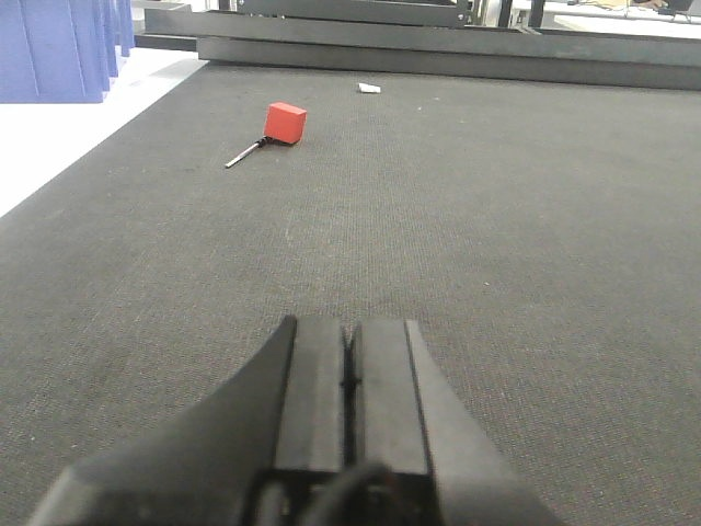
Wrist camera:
Prompt: Can you estimate how wide the small red block actually is, in cm? Number only.
Response: 4.0

Prompt: Distance of the small red block from the lens, in cm? Number only.
Response: 59.6

